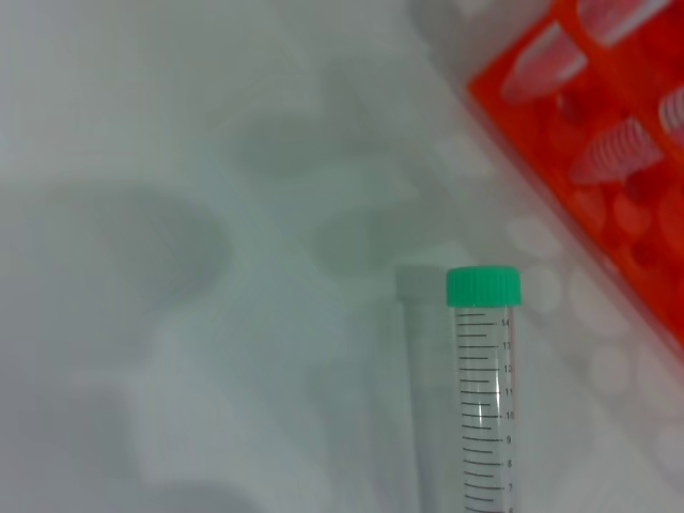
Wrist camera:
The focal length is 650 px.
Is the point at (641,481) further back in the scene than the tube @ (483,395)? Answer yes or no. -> yes
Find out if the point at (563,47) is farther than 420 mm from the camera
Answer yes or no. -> no
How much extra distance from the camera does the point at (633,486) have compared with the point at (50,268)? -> Depth difference is 46 mm.
